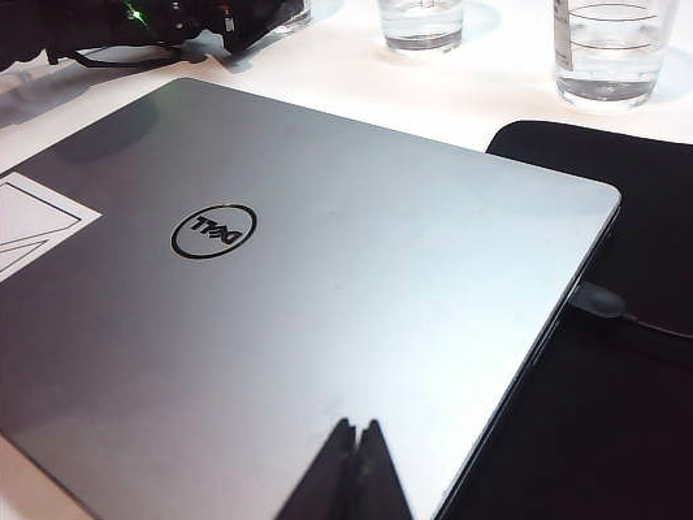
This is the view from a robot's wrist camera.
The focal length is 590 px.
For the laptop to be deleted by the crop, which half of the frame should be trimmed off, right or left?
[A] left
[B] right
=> A
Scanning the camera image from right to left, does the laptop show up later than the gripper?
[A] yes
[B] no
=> A
